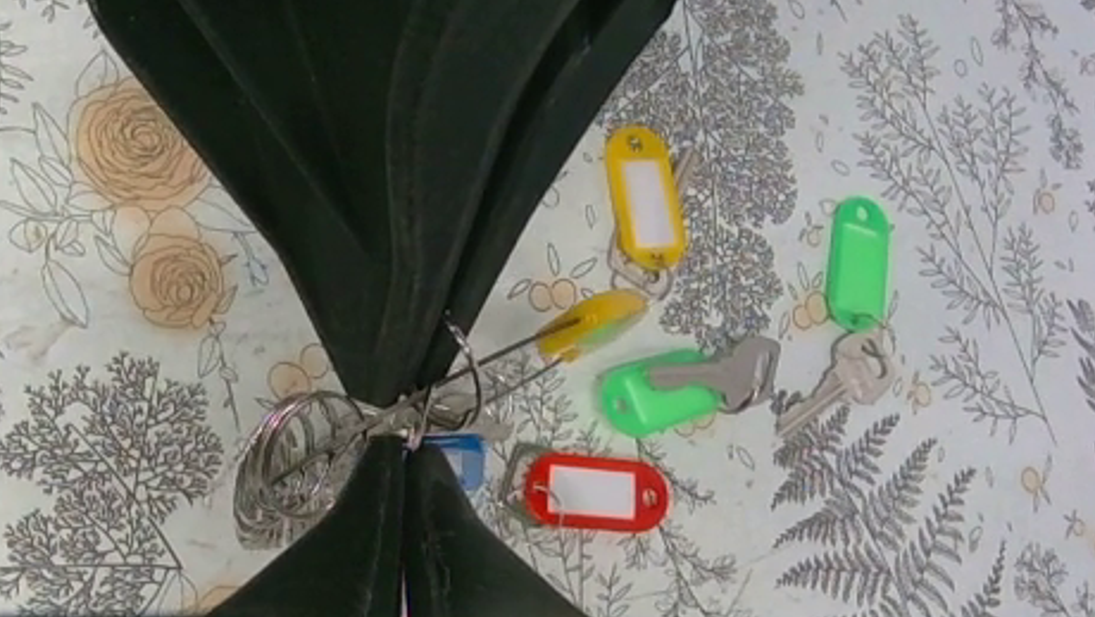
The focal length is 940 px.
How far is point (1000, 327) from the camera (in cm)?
34.0
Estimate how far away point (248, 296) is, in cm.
26.7
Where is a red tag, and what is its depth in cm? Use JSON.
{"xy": [598, 491], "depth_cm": 28.5}
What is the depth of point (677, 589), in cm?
29.3
